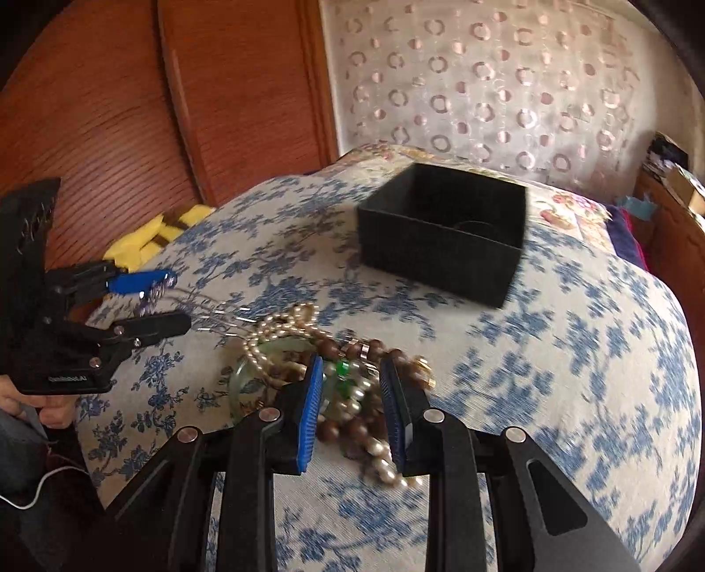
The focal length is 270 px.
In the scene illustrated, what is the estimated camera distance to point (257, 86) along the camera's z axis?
2.542ft

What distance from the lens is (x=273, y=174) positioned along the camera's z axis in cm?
104.6

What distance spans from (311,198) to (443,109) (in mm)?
1841

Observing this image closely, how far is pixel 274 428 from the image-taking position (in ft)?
0.24

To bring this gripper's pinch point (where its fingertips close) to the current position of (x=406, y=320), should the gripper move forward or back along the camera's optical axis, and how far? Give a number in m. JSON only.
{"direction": "forward", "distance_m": 0.062}

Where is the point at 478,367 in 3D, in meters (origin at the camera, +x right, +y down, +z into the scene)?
(0.081, 0.045, 0.157)

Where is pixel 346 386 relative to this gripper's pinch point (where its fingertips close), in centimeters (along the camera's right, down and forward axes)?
(-0.4, 1.3, 1.6)

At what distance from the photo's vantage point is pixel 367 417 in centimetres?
12.5

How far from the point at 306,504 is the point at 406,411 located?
89mm

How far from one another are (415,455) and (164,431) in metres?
0.18

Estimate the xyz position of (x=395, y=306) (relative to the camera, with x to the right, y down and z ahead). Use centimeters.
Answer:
(3.3, 0.7, 20.2)

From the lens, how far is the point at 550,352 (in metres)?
0.15

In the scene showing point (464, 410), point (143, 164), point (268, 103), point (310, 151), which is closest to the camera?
point (464, 410)

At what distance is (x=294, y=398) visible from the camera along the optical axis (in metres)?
0.09

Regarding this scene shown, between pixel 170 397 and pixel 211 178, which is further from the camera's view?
pixel 211 178

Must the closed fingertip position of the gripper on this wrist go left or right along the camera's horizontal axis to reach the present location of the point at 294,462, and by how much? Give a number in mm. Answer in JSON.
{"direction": "left", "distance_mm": 17}

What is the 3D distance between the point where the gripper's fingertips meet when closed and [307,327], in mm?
70

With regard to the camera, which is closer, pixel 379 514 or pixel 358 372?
pixel 379 514

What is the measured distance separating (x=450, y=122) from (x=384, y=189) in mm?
1924

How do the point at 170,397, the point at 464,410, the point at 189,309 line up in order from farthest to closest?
1. the point at 189,309
2. the point at 170,397
3. the point at 464,410

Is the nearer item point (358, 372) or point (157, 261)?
point (358, 372)

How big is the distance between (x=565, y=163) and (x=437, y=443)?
2153 millimetres

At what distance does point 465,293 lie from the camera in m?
0.19

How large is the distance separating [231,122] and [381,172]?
2.189 feet

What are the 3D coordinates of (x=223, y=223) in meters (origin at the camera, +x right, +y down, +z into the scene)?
(-0.180, -0.103, 0.344)

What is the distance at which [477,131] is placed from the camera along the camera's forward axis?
1.52 m

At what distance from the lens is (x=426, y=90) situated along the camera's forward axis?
1489mm
